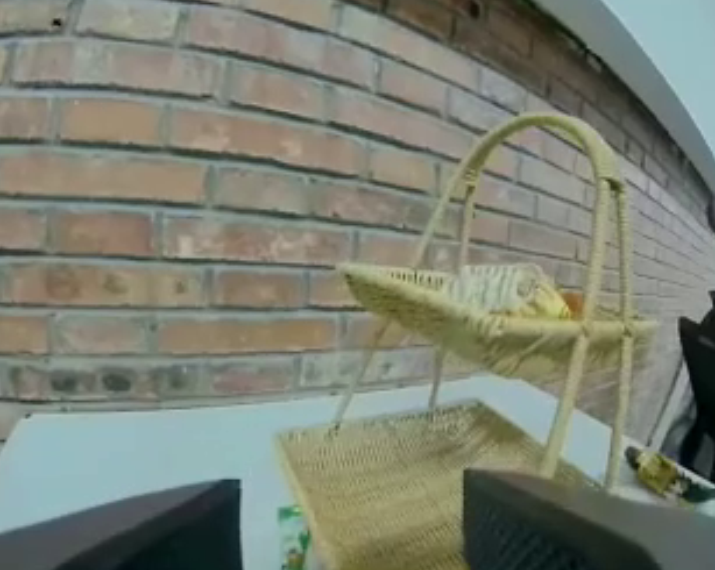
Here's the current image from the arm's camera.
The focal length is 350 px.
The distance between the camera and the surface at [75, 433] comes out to 307 mm.
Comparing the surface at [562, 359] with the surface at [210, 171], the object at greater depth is the surface at [210, 171].
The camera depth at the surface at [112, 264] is 337 mm.
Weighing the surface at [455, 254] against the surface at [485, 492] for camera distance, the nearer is the surface at [485, 492].
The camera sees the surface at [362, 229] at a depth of 467 mm.
